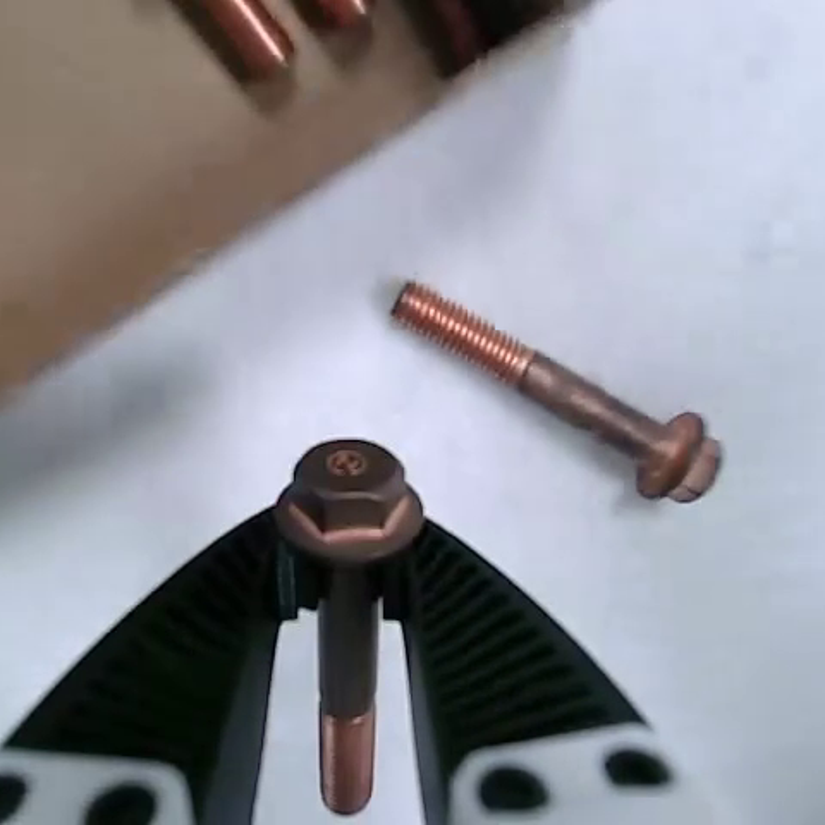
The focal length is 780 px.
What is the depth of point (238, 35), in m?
0.133
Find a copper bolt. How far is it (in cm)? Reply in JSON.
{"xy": [346, 653], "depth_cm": 12.8}
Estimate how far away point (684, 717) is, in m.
0.195
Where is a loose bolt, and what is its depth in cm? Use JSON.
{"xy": [557, 392], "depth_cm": 15.2}
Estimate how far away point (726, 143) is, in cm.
14.2
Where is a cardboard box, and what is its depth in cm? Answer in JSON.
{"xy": [9, 207], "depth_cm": 14.9}
